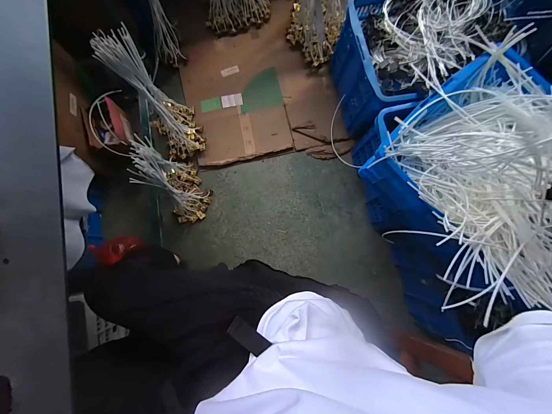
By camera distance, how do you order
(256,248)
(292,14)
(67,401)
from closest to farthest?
(67,401)
(256,248)
(292,14)

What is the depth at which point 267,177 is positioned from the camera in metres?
1.299

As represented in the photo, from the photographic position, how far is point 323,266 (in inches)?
49.09

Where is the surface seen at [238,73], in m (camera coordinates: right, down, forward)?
(-0.194, -0.695, 1.415)

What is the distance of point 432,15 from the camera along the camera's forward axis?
3.323 ft

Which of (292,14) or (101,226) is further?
(292,14)

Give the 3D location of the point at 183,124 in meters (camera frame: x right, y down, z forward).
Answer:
(-0.447, -0.399, 1.307)

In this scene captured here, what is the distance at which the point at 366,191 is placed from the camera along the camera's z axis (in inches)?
48.10

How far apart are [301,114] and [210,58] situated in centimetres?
58.2

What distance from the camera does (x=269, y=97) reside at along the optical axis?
54.06 inches

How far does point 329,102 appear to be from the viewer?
136.9cm

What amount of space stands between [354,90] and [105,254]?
1.243 meters

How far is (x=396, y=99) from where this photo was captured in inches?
39.80

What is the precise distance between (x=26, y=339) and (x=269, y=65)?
142.3 cm

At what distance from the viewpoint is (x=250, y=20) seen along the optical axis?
1416mm

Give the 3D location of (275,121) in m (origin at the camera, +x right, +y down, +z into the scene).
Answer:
(-0.001, -0.425, 1.341)

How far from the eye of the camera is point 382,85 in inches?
40.21

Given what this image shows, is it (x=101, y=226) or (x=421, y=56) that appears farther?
(x=101, y=226)

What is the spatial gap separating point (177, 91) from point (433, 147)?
1.311 metres

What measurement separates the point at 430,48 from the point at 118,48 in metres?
1.079

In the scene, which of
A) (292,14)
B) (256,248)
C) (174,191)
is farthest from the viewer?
(292,14)

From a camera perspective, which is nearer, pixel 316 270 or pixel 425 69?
pixel 425 69

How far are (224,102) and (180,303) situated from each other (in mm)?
1124
